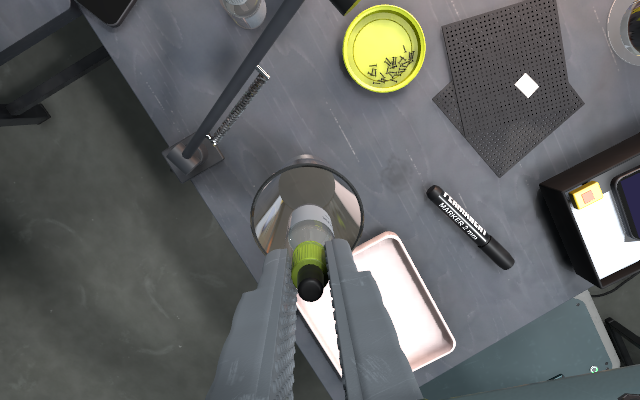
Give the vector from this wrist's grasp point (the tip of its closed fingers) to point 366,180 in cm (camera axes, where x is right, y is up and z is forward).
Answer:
(5.1, 5.2, 21.3)

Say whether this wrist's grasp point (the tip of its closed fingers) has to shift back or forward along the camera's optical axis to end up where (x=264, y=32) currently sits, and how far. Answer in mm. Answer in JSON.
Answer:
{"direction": "forward", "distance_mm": 23}

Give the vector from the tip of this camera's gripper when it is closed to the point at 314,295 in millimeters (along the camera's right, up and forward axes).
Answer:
(2, -7, -30)

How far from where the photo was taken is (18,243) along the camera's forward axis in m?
1.188

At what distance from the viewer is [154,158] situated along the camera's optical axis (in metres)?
1.149

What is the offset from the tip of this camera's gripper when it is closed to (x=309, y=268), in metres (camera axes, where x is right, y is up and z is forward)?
(0.000, 0.003, -0.021)

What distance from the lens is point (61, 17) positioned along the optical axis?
38.2 centimetres

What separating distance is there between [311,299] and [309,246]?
35mm

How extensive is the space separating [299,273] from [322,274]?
0.010 m

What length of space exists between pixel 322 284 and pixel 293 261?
27 mm

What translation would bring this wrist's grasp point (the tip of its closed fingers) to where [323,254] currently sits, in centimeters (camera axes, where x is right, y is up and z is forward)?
(0.6, 0.7, -0.4)

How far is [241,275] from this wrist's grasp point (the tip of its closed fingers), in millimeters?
1068

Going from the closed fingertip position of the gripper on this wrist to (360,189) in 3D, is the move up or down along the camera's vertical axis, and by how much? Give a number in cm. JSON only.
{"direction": "up", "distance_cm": 4.3}

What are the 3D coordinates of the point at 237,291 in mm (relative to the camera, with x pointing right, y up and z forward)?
(-245, -272, 1243)

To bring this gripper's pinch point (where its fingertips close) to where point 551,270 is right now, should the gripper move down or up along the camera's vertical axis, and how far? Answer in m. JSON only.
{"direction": "down", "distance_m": 0.042}

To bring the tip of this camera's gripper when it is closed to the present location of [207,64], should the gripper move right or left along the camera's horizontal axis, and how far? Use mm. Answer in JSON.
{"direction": "left", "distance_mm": 100}

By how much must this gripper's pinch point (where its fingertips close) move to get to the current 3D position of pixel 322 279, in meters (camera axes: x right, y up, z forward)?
(0.006, -0.002, -0.023)

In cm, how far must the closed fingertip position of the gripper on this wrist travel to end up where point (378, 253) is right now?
23.7

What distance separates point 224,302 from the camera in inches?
49.17

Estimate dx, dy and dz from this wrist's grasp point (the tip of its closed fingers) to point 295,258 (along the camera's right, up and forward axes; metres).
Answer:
(-0.007, 0.005, -0.007)
